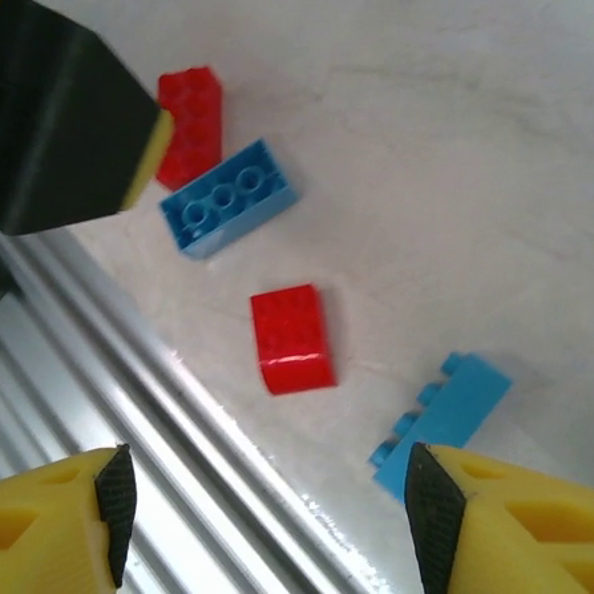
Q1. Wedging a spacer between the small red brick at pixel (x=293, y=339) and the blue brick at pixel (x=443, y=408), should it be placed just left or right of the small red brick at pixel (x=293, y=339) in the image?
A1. Right

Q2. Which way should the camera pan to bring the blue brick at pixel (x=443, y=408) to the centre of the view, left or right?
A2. Right

